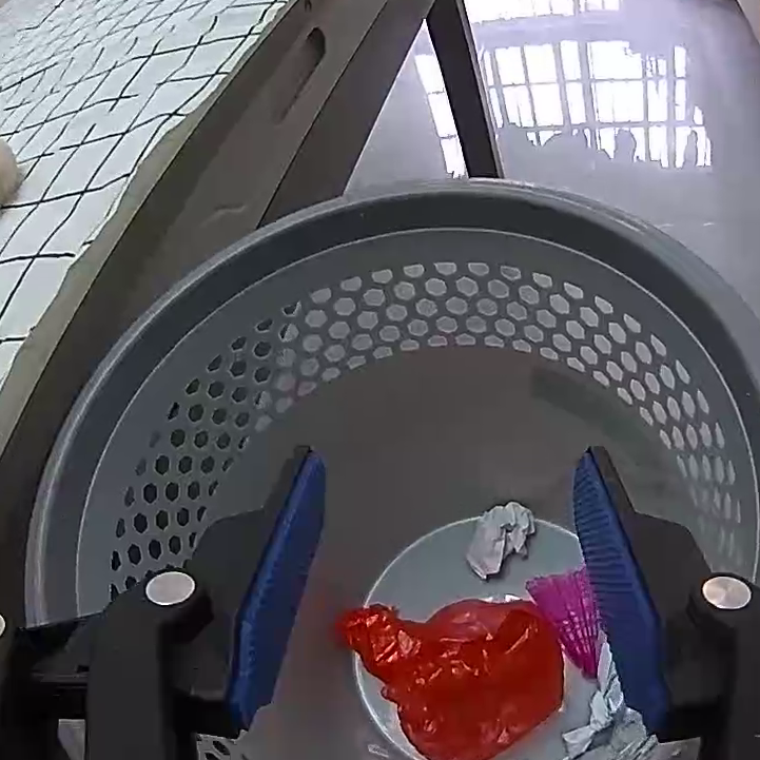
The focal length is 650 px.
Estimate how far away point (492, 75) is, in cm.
168.6
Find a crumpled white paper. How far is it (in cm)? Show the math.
Pixel: (499, 538)
Edge pixels: (468, 561), (531, 512)
Span in the image = √((531 − 468)² + (561 − 512)²) = 80 px
Physical span ≈ 5.3 cm
Distance = focal length × physical span / span in the image = 650 × 5.3 / 80 = 43.1 cm
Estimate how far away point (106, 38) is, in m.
0.460
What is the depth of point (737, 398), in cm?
18.4
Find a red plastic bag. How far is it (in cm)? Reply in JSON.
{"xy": [467, 675], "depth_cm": 29.7}
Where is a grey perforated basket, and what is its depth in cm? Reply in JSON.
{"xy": [425, 232], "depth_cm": 27.0}
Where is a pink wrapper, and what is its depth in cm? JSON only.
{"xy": [567, 617], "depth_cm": 33.8}
